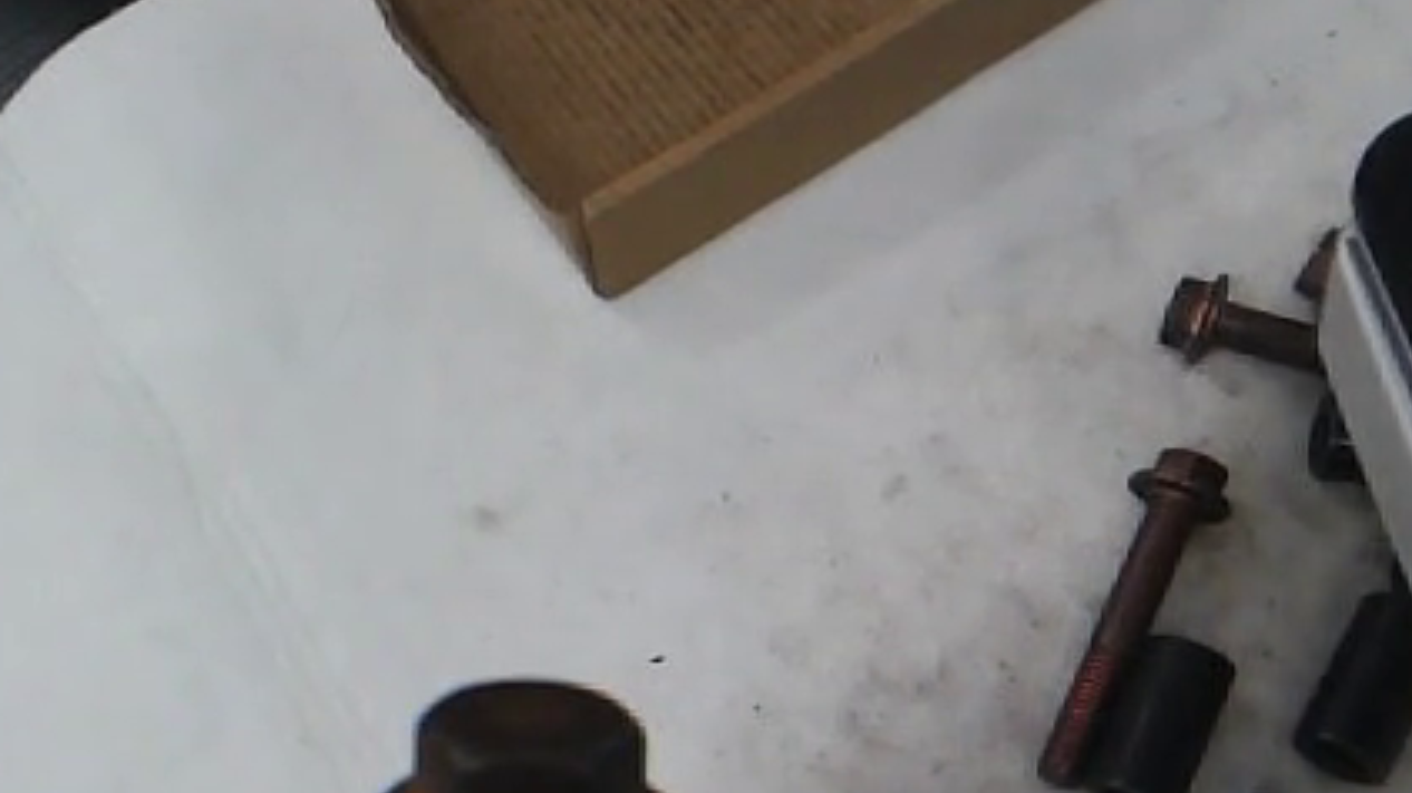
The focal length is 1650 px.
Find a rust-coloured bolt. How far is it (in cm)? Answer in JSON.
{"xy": [1179, 493], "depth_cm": 33.8}
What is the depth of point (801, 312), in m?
0.389
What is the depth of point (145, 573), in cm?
39.8
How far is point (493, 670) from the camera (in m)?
0.369
